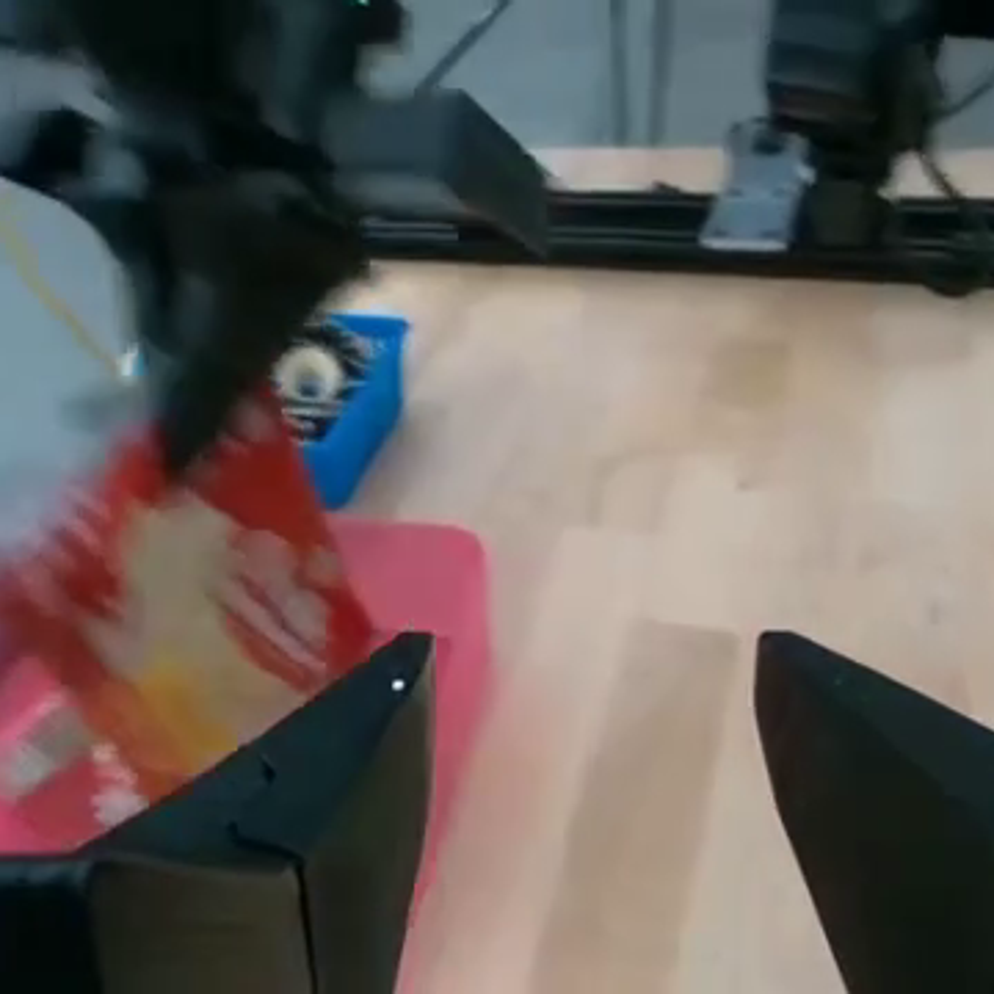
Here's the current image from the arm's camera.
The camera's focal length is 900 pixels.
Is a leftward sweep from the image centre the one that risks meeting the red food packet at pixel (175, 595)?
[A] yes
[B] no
A
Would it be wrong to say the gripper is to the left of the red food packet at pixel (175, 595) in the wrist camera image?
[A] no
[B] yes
B
